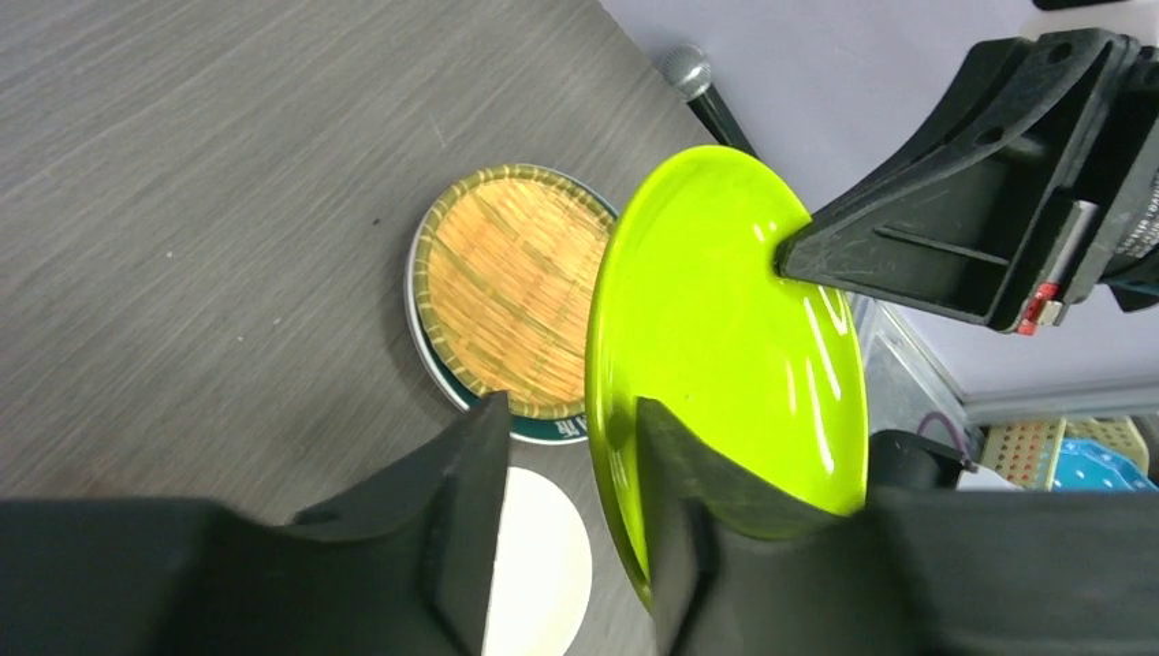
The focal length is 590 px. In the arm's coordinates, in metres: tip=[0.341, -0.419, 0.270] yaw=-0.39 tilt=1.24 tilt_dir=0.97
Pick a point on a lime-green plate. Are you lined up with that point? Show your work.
Lime-green plate: at (718, 338)
Where the gripper would land if lowered vertically: (566, 402)
Error right in the picture ~ 0.058 m
Error up in the picture ~ 0.026 m
Picture right, in the arm's axes = (cos(yaw), sin(yaw)) = (cos(-0.39), sin(-0.39)) = (0.925, -0.380)
Picture up, in the arm's axes = (-sin(yaw), cos(yaw)) = (0.380, 0.925)
Move = error right * picture right + error up * picture up = 0.058 * (0.925, -0.380) + 0.026 * (0.380, 0.925) = (0.064, 0.002) m
Goal = tip + move = (0.341, -0.419) + (0.064, 0.002) = (0.405, -0.417) m
Length of the move = sqrt(0.064**2 + 0.002**2) = 0.064 m
Lined up (within 0.02 m)? 0.064 >= 0.02, so no
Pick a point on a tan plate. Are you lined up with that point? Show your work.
Tan plate: at (517, 226)
Where the gripper would land if lowered vertically: (566, 402)
Error right in the picture ~ 0.086 m, after correcting for the viewing angle (in raw pixels, the point is left of the landing spot)
Error up in the picture ~ 0.169 m
Picture right, in the arm's axes = (cos(yaw), sin(yaw)) = (cos(-0.39), sin(-0.39)) = (0.925, -0.380)
Picture up, in the arm's axes = (-sin(yaw), cos(yaw)) = (0.380, 0.925)
Move = error right * picture right + error up * picture up = 0.086 * (0.925, -0.380) + 0.169 * (0.380, 0.925) = (0.144, 0.124) m
Goal = tip + move = (0.341, -0.419) + (0.144, 0.124) = (0.485, -0.295) m
Length of the move = sqrt(0.144**2 + 0.124**2) = 0.190 m
Lined up (within 0.02 m)? 0.190 >= 0.02, so no
